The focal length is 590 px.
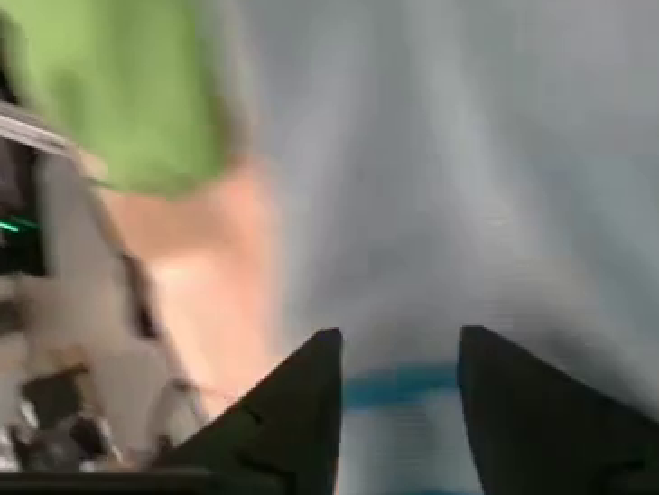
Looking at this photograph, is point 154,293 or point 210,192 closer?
point 210,192

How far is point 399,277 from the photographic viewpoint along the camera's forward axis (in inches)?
5.61

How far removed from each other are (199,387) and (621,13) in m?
0.279

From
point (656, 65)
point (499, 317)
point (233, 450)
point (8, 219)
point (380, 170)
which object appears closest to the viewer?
point (233, 450)

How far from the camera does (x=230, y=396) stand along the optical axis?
28.2 centimetres

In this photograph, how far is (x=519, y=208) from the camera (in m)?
0.108

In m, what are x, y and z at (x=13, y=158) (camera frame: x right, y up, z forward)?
(-0.305, 0.086, 0.567)

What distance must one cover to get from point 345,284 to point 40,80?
0.626 feet

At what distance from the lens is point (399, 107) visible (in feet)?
0.434

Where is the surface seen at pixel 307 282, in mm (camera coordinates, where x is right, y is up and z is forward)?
(-6, -10, 169)

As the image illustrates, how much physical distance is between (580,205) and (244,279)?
6.18 inches

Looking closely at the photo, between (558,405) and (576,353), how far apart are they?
0.096 ft

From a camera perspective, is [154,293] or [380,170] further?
[154,293]

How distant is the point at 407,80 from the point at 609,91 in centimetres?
4.8

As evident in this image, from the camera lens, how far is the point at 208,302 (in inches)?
10.75

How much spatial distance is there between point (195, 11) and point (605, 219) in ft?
0.515

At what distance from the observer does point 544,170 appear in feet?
0.336

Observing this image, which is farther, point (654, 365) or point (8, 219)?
point (8, 219)

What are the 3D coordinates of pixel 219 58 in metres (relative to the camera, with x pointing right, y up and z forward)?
(-0.038, 0.065, 0.202)

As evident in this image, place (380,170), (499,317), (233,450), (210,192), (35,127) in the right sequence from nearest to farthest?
(233,450) < (499,317) < (380,170) < (210,192) < (35,127)

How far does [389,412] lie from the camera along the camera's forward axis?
0.134m

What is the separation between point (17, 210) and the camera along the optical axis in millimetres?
633

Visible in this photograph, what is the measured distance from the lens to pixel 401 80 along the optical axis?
5.12 inches
